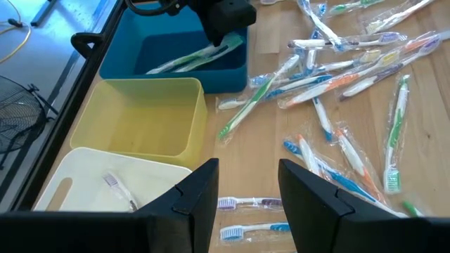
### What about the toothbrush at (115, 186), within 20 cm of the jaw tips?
no

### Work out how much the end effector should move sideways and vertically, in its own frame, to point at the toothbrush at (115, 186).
17.7 cm to the left, 14.1 cm down

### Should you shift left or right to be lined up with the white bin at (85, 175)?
left

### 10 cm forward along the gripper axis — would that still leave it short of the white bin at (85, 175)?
yes

